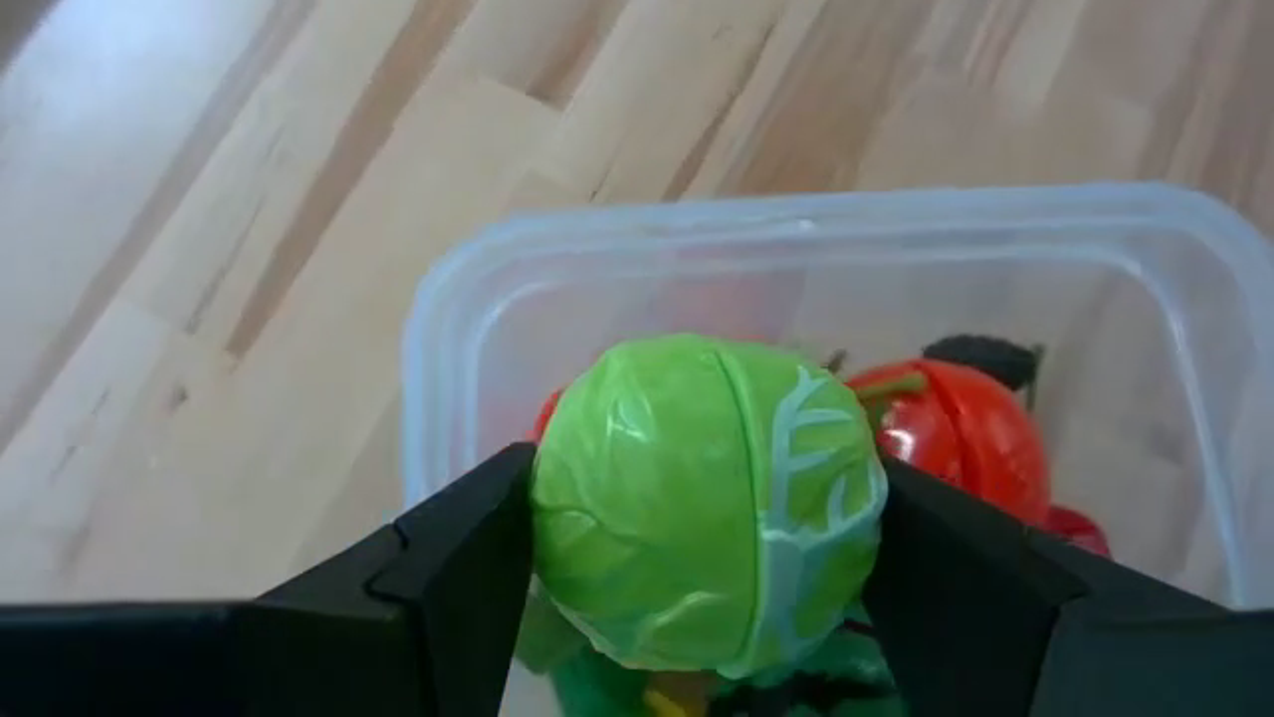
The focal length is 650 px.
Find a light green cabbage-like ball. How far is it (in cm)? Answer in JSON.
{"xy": [709, 506], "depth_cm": 8.3}
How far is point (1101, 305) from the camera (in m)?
0.194
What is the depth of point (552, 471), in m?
0.092
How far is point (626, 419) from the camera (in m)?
0.089
